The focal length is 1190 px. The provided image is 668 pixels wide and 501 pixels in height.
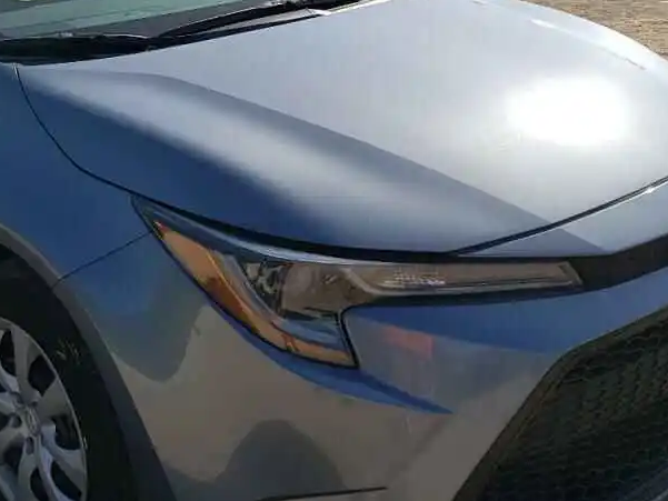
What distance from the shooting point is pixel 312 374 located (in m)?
2.21

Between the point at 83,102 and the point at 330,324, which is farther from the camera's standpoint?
the point at 83,102

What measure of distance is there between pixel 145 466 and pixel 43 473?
16.2 inches

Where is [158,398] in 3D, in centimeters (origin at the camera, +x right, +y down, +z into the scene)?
(-35, 29, 234)

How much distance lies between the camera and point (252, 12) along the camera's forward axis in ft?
10.6

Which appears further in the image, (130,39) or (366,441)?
(130,39)

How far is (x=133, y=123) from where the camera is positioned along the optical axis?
2.52m

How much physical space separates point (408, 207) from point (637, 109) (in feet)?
2.74

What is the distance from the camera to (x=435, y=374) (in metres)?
2.19

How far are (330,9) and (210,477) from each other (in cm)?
155

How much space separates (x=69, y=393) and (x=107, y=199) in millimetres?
436

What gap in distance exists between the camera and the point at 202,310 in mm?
2267

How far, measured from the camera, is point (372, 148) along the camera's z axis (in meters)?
2.48

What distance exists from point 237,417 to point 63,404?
1.74ft

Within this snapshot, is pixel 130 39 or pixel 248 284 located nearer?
pixel 248 284

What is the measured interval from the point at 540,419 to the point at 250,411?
1.78 ft

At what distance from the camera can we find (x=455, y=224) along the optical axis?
7.52 feet

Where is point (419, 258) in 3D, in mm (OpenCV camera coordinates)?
(157, 13, 2244)

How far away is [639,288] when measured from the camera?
7.84 feet

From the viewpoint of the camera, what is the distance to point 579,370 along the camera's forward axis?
2324mm

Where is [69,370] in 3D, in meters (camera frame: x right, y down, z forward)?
(-0.56, 0.25, 2.50)
